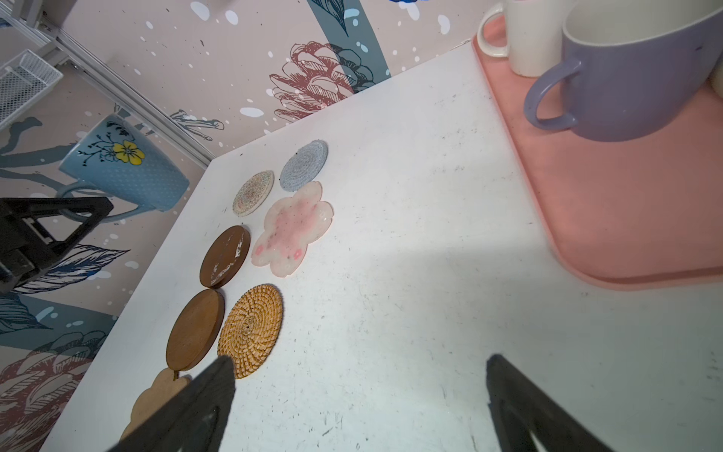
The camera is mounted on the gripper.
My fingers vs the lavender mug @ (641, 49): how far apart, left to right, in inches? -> Right 6.9 inches.
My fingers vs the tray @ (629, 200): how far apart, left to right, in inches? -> Right 8.0 inches.
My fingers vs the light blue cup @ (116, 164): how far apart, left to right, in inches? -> Left 10.6 inches.
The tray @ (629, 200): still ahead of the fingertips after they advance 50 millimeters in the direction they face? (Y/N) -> Y.
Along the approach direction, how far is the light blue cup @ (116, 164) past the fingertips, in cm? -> 22.2 centimeters.
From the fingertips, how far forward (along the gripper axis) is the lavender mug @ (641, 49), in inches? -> 4.7 inches.
